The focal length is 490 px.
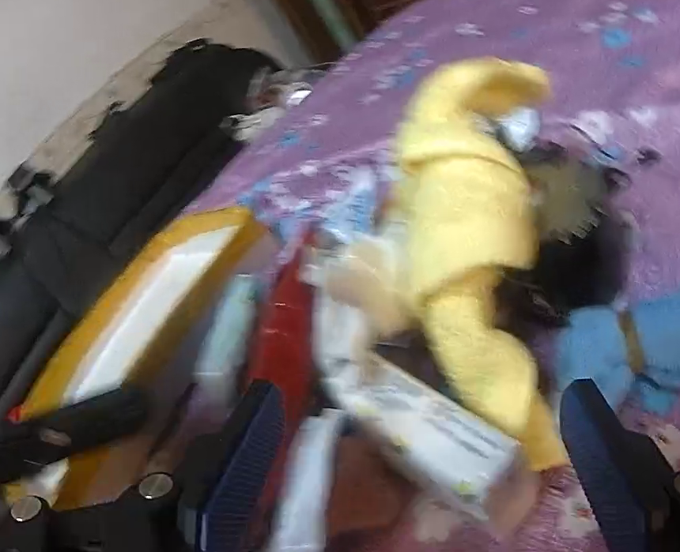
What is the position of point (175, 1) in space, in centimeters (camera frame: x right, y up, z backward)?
(-65.7, 100.2, -154.6)

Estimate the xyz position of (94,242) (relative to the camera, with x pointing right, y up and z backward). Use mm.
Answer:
(-685, 84, -1224)

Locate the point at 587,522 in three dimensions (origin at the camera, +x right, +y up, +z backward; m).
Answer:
(0.084, -0.090, -0.141)

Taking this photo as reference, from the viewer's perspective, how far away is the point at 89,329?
0.444 m

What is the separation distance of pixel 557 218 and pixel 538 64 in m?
0.283

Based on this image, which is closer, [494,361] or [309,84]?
[494,361]

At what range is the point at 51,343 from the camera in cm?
112.7

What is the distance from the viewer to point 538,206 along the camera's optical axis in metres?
0.187

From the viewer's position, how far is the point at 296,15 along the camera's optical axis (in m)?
1.640

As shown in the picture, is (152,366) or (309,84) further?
(309,84)

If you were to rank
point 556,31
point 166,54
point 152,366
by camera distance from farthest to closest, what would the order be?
point 166,54, point 556,31, point 152,366

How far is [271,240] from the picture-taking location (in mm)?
393

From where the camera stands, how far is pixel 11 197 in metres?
1.202

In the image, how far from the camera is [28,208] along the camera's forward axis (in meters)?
1.214

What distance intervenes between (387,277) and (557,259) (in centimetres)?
6.9

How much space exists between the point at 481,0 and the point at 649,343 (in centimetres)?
62.4

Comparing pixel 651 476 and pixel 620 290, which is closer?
pixel 651 476

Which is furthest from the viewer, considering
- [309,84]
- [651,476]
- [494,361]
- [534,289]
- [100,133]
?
[100,133]

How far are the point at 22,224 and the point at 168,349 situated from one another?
1202 millimetres

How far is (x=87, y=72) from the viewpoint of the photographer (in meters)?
1.374

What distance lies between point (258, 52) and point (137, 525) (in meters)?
1.722

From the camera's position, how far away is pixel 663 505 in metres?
0.061

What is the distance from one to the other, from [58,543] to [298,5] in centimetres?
189.3
